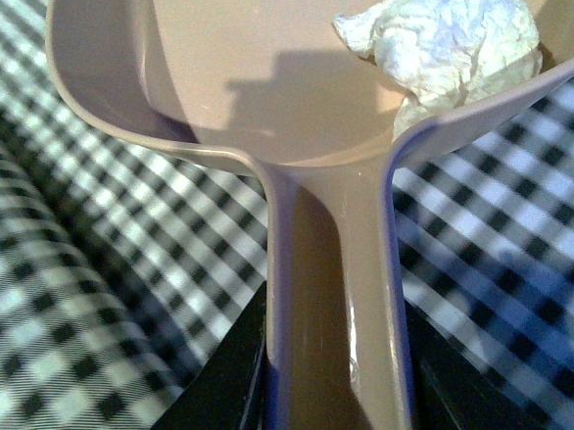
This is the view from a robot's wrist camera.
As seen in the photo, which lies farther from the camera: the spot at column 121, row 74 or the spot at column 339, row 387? the spot at column 121, row 74
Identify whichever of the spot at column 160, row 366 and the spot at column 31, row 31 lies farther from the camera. the spot at column 31, row 31
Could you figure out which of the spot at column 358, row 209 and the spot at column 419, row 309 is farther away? the spot at column 419, row 309
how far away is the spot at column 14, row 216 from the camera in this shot approx. 8.1 inches
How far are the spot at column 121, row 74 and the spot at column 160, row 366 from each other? approx. 5.5 inches
